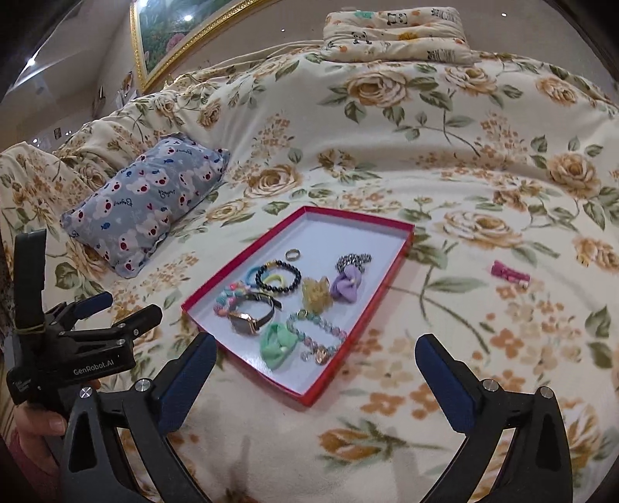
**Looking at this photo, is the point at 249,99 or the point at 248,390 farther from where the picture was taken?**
The point at 249,99 is further away.

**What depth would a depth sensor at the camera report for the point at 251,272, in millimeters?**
348 millimetres, roughly.

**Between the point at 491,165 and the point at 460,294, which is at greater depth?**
The point at 491,165 is the farther one.

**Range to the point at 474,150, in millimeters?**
428 millimetres or so.

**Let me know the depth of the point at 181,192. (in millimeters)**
About 637 millimetres.

